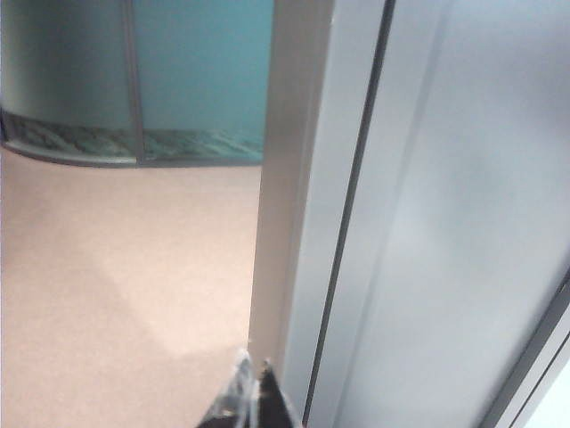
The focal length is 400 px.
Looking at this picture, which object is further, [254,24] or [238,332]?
[254,24]

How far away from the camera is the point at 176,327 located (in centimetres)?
148.4

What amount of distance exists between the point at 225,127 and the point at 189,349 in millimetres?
1619

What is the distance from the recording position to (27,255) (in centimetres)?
172.8

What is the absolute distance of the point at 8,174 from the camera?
2.31 metres

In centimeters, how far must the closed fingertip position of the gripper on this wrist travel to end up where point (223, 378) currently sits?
134.2

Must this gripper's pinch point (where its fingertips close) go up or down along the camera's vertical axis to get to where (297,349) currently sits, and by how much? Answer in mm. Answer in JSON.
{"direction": "down", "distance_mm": 49}

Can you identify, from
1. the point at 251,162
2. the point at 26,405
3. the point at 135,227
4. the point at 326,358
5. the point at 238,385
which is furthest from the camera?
the point at 251,162

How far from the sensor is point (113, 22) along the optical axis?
2135mm

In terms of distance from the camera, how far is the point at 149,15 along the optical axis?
2.16 m

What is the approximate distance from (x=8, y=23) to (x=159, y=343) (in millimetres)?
1872

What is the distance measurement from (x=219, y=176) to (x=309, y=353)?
94.71 inches

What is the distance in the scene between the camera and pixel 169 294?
1624mm

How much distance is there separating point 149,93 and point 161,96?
7.1 cm

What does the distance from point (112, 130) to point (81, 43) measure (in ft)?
1.66

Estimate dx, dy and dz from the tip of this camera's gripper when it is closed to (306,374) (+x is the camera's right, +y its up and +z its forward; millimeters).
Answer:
(19, -73, 187)

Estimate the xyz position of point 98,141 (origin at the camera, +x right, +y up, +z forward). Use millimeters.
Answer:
(-1194, 453, 2498)

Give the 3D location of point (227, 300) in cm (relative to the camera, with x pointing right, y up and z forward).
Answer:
(-26.3, -34.4, 163.7)

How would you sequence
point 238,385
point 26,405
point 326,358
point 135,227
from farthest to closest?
point 135,227, point 26,405, point 326,358, point 238,385

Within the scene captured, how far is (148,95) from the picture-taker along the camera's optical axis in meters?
2.39

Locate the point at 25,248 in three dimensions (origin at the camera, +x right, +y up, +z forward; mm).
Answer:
(-1162, -145, 1767)

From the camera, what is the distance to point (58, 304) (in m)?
1.51

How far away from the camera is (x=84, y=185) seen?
2.30 m

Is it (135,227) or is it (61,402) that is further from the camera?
(135,227)

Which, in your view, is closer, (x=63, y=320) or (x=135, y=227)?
(x=63, y=320)

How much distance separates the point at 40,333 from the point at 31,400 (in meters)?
0.27
